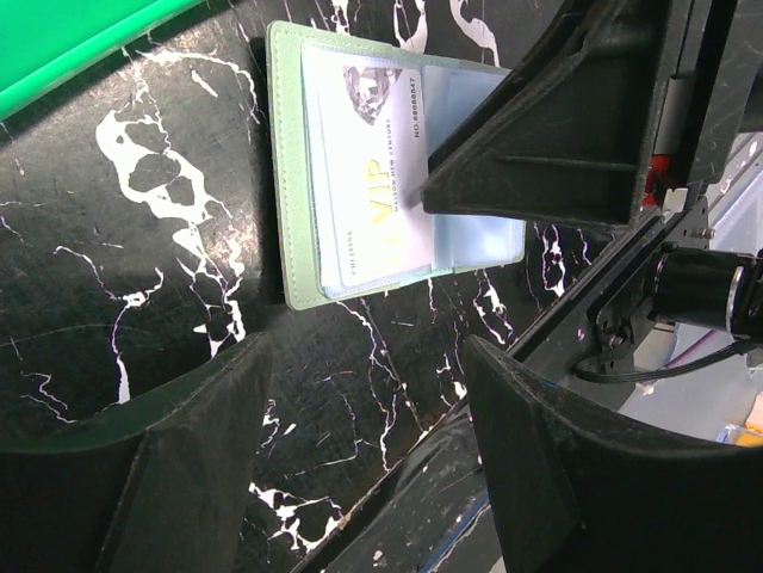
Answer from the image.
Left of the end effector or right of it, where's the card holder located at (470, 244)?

right

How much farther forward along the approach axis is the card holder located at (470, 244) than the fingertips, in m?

Close to 0.091 metres.

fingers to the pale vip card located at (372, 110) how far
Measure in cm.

It's 10.1 centimetres.

